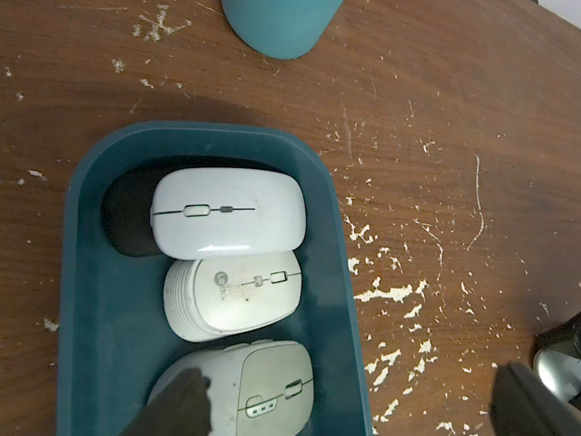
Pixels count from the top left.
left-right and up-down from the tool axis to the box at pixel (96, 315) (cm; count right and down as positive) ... -15, 10
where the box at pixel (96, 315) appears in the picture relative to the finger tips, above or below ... above
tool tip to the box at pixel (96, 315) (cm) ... 21
